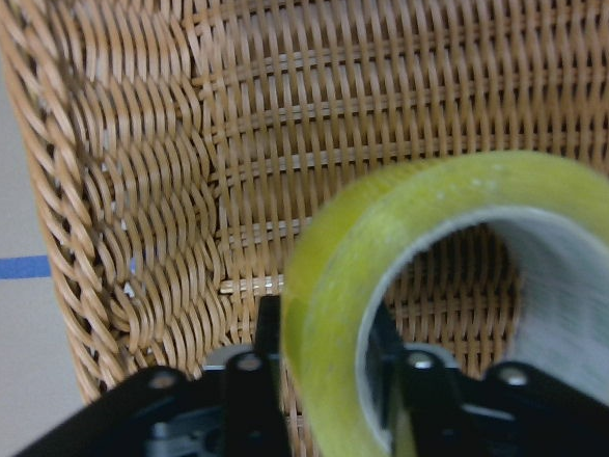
Prompt: Is the tape at (545, 203) left or right of the gripper, and by how much? (Unit: millimeters)
Response: right by 54 mm

Prompt: the depth at the tape at (545, 203)? (Unit: millimeters)
Response: 123 mm

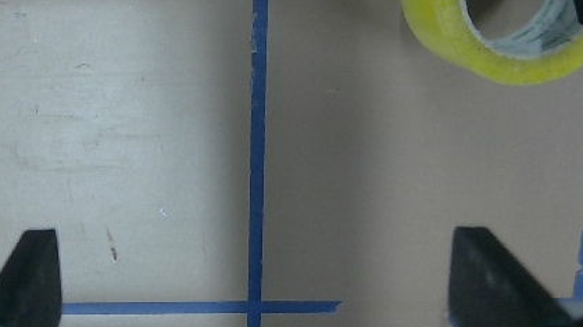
Prompt: Is the tape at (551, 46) left or right of the gripper, and by how much? (Unit: millimeters)
Response: right by 183 mm

Prompt: the depth at the tape? (Unit: millimeters)
Response: 376 mm

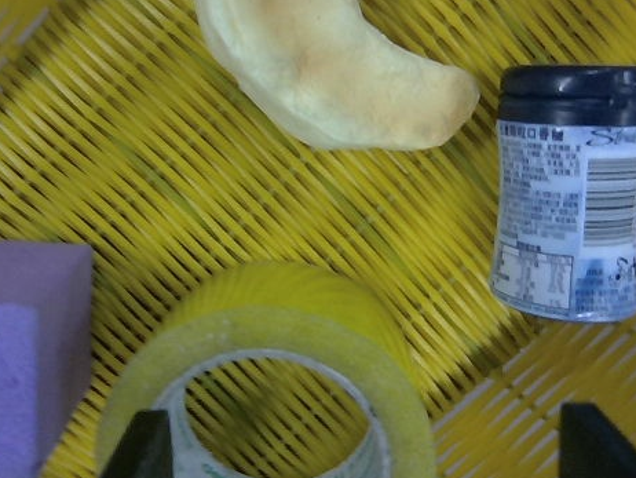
Prompt: Is the tape at (293, 313) left or right of the gripper, and by how much? (Unit: millimeters)
Response: left by 18 mm

Prompt: the depth at the tape at (293, 313)? (Unit: millimeters)
Response: 196 mm

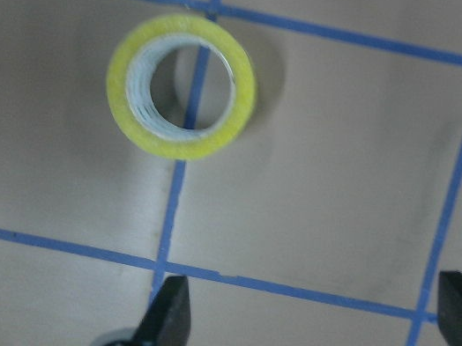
Prompt: Is the tape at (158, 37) left or right of the gripper, and by how much? (Unit: millimeters)
Response: left by 104 mm

Prompt: the depth at the tape? (Unit: millimeters)
Response: 302 mm

